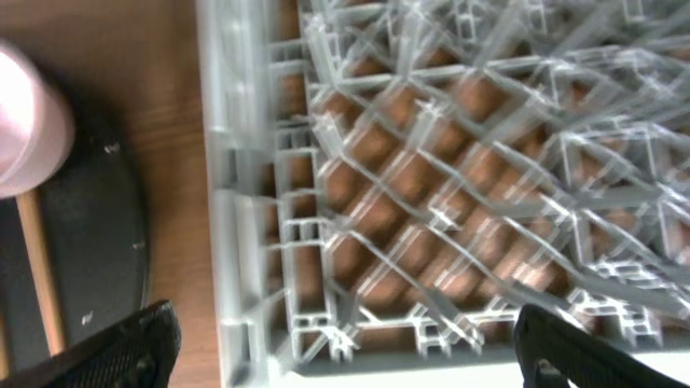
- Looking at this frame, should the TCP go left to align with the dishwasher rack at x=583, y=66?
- No.
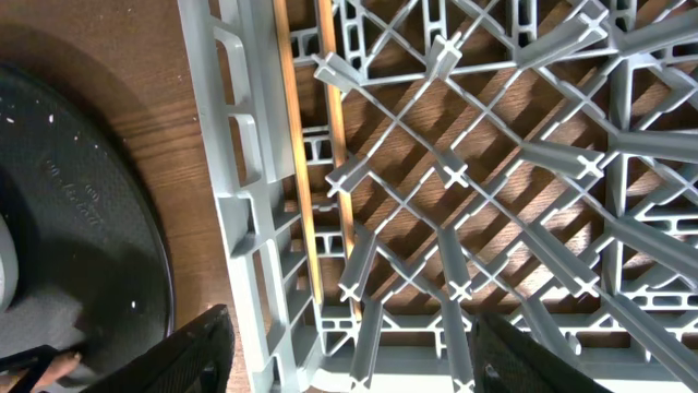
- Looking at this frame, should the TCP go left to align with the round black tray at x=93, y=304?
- Yes.
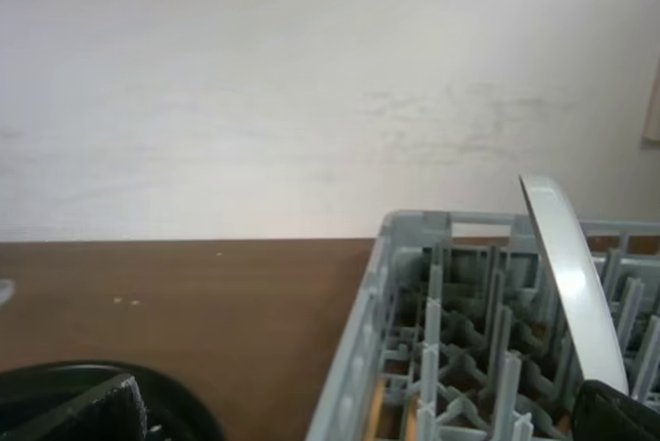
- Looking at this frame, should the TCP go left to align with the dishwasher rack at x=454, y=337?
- No.
